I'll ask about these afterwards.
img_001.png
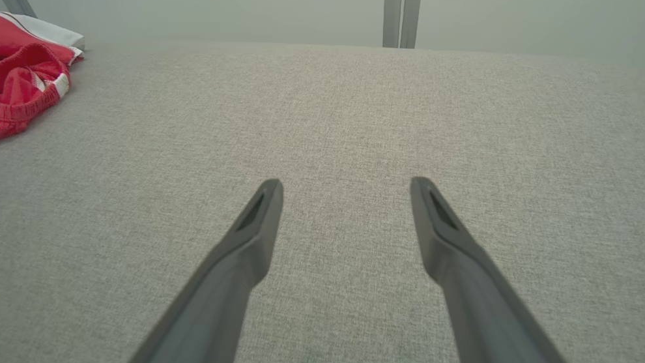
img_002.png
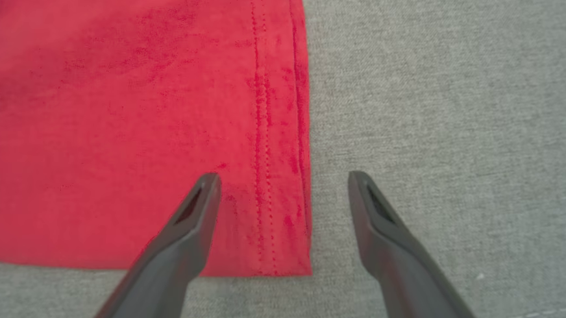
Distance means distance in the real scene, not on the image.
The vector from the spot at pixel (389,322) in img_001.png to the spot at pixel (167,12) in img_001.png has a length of 0.892 m.
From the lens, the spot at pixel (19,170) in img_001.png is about 0.292 m away.
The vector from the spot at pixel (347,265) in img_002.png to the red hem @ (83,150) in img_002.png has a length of 0.113 m.
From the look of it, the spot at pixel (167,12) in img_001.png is 0.787 m from the camera.
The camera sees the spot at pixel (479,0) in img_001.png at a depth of 0.611 m.
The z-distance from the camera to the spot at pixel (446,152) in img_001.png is 0.259 m.
